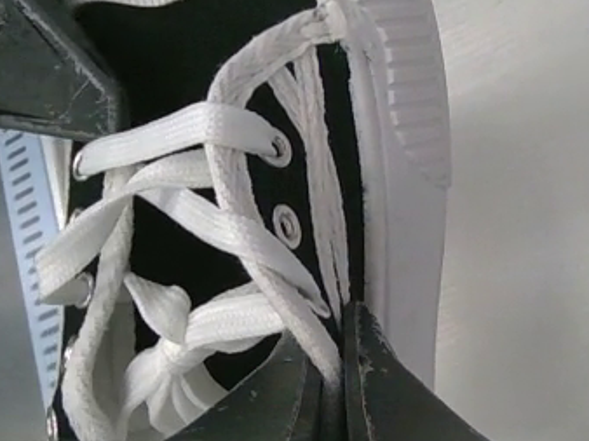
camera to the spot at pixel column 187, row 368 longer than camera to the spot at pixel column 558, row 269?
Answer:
no
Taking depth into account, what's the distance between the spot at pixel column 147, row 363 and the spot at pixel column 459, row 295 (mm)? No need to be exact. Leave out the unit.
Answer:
225
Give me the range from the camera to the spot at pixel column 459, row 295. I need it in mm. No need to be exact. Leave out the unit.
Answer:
344
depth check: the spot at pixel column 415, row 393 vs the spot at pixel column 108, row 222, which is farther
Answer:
spot at pixel column 108, row 222
